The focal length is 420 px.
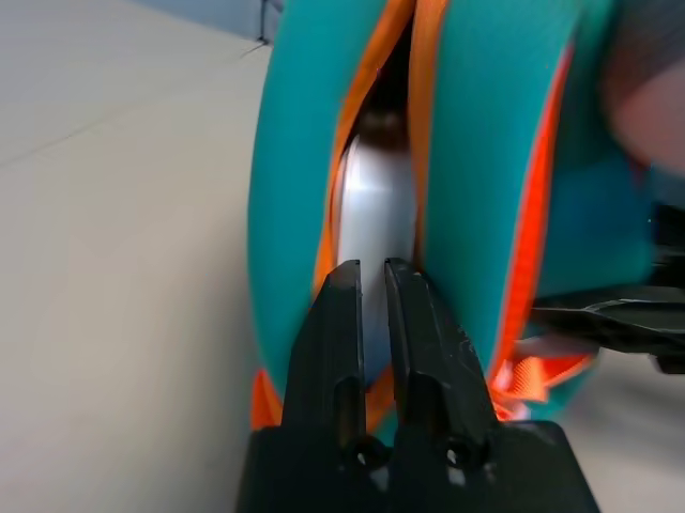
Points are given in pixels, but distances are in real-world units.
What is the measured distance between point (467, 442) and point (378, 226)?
7.3 cm

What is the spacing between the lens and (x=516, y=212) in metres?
0.10

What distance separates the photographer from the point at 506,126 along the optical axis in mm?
98

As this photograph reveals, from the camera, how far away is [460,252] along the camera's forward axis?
0.10m

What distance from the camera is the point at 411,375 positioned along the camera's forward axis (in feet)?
0.27

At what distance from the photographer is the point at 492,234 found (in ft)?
0.33

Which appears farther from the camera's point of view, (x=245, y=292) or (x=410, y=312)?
(x=245, y=292)

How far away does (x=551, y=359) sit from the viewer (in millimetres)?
174

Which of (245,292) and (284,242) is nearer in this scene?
(284,242)

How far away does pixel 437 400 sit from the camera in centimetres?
7.8

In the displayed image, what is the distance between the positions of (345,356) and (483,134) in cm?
6.0

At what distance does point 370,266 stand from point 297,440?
6.9 cm

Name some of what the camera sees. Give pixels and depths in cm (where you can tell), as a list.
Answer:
- pencil case (377, 203): 12.6 cm
- backpack (293, 192)

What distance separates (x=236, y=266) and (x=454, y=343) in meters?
0.26

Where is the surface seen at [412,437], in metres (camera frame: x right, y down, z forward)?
(0.011, 0.028, 0.065)

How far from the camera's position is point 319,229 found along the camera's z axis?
12.0 centimetres

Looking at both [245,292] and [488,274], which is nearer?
[488,274]

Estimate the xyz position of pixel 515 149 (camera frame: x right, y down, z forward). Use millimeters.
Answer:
(39, -25, 96)
